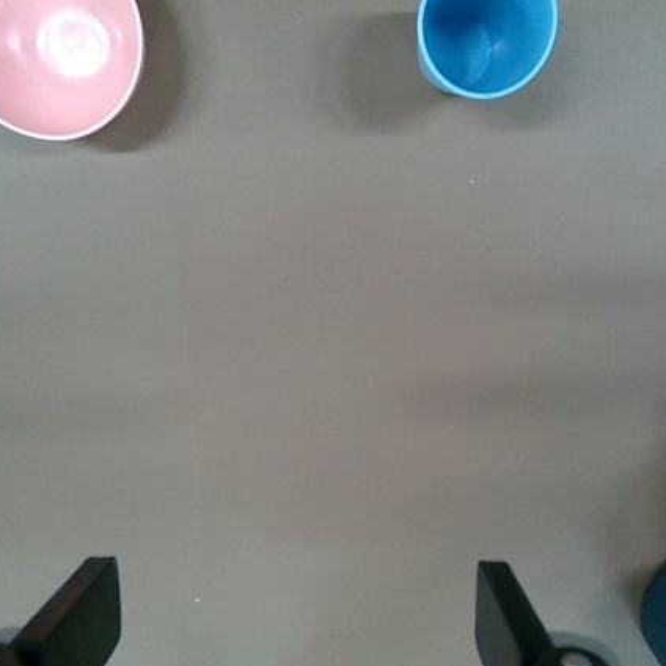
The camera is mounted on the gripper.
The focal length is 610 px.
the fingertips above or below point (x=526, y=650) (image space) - above
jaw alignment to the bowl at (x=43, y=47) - left by 0.207 m; up by 0.249 m
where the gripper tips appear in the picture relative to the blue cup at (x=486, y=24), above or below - below
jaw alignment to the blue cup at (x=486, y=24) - right by 0.117 m; up by 0.266 m
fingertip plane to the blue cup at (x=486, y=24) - 0.310 m
